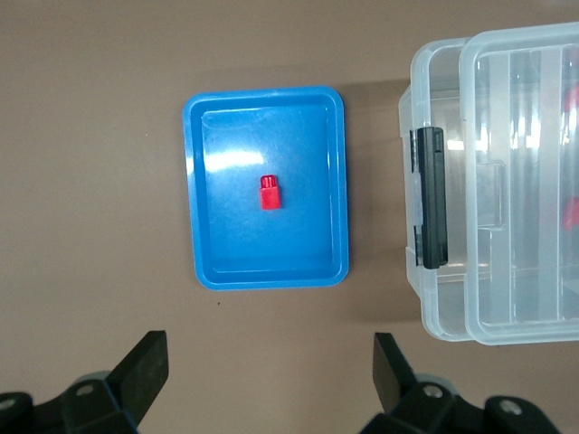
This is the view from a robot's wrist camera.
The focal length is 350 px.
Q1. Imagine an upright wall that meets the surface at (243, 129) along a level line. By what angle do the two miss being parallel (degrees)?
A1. 89

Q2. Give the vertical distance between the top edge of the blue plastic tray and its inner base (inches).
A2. 1.1

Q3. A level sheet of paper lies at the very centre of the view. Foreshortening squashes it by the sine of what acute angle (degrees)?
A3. 83

